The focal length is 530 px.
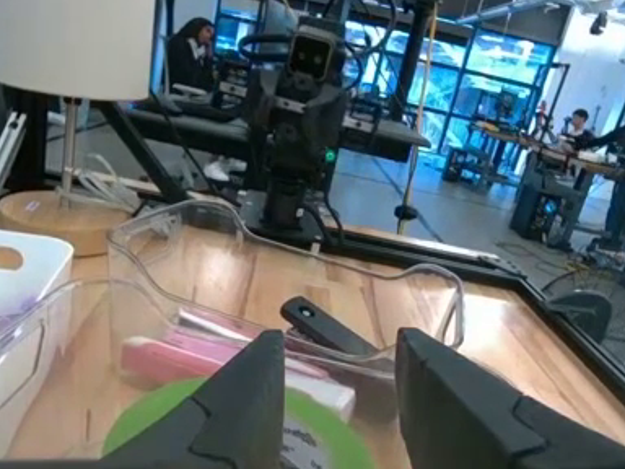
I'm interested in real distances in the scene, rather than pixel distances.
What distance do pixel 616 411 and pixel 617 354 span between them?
2.121 meters

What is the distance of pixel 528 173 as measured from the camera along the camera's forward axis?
5.159 metres

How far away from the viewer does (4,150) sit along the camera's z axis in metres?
0.679

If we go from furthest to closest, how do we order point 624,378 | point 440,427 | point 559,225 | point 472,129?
point 472,129 > point 559,225 > point 624,378 > point 440,427

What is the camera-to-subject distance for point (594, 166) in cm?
453.4

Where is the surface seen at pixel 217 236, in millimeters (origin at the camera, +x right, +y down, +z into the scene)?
(-134, 4, 733)

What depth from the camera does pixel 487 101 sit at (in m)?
5.460

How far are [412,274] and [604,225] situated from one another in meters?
4.736

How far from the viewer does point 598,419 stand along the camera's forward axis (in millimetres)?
489

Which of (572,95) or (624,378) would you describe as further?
(572,95)

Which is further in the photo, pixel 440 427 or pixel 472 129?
pixel 472 129

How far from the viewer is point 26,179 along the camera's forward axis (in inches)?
28.52

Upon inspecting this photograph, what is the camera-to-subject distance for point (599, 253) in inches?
181.54

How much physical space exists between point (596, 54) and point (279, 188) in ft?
18.100

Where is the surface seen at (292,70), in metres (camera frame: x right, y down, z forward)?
(-0.023, -0.178, 0.585)

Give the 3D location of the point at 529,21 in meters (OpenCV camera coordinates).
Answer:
(2.127, -2.079, 5.331)

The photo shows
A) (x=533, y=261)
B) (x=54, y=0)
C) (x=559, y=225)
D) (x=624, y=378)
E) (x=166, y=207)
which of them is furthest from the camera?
(x=559, y=225)

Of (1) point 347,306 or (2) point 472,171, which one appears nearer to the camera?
(1) point 347,306

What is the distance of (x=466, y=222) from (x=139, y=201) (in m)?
4.545

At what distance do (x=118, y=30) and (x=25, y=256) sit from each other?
0.819 feet

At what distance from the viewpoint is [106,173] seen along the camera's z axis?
0.652 metres

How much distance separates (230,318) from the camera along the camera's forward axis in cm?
47.7

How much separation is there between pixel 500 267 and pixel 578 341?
0.747 ft
